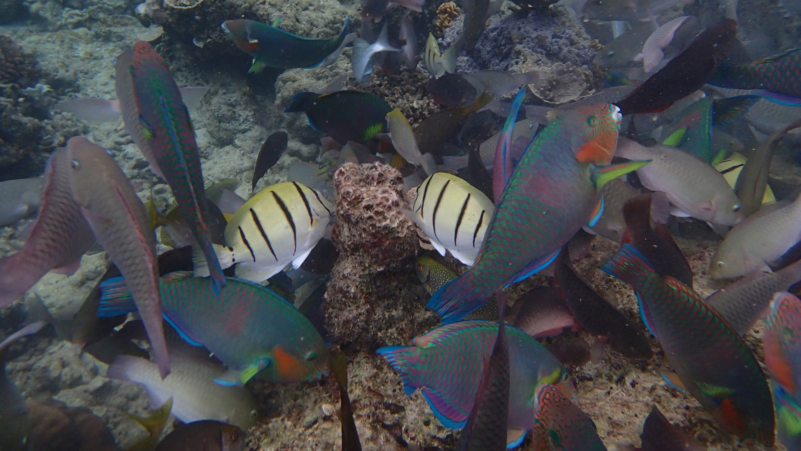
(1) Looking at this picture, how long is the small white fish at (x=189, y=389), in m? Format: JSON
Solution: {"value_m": 0.192}
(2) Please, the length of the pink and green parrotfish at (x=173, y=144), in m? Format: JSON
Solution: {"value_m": 0.234}
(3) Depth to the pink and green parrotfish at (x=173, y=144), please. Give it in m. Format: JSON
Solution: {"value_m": 0.334}
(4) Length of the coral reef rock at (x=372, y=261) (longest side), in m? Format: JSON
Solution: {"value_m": 0.226}
